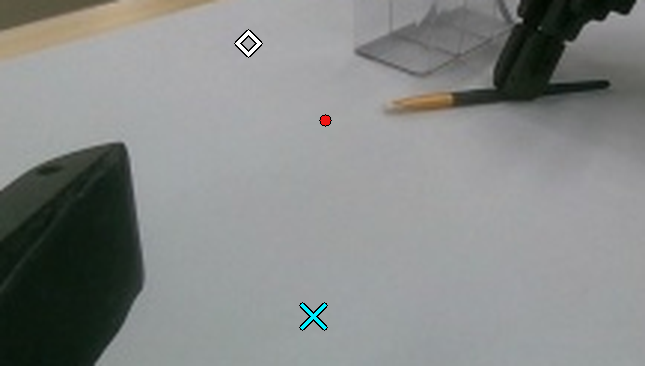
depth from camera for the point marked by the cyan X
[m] 0.229
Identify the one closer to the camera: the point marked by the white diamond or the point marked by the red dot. point marked by the red dot
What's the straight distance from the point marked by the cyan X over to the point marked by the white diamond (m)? 0.244
